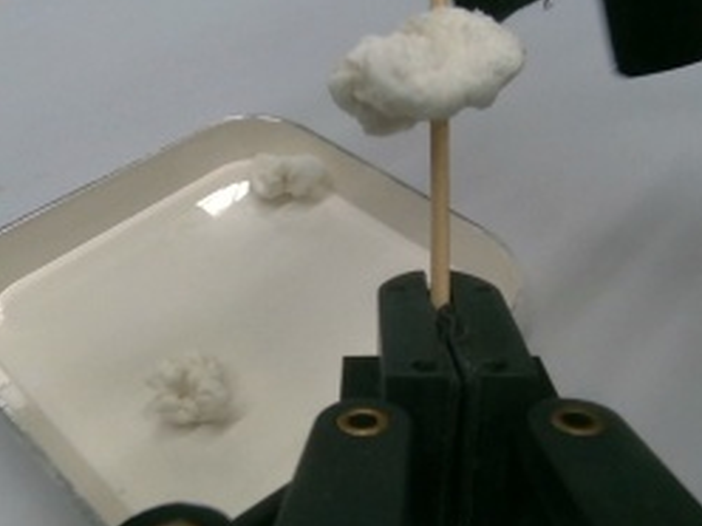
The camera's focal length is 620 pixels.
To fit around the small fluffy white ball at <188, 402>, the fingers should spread two centimetres.
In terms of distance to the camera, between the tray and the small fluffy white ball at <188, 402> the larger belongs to the tray.
